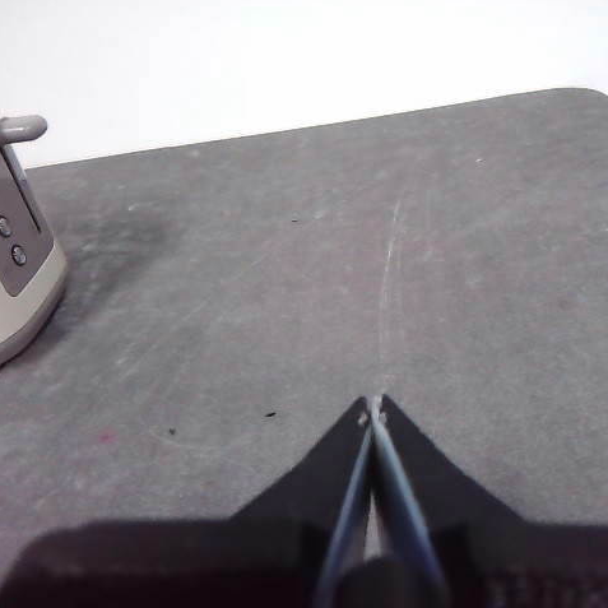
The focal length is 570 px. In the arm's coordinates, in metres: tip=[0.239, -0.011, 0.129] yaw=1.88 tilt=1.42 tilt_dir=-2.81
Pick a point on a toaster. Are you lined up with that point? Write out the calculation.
Toaster: pixel (10, 260)
Spot straight below the gripper: below the image
Offset right in the image: about -0.234 m
Offset up in the image: about 0.233 m
Image right, in the arm's axes = (cos(yaw), sin(yaw)) = (cos(1.88), sin(1.88)) = (-0.304, 0.953)
Image up, in the arm's axes = (-sin(yaw), cos(yaw)) = (-0.953, -0.304)
Move = offset right * image right + offset up * image up = -0.234 * (-0.304, 0.953) + 0.233 * (-0.953, -0.304) = (-0.151, -0.294) m
New position = tip + move = (0.239, -0.011) + (-0.151, -0.294) = (0.088, -0.305) m
Distance to move = sqrt((-0.151)^2 + (-0.294)^2) = 0.331 m
Lined up (within 0.02 m)? 0.331 >= 0.02, so no
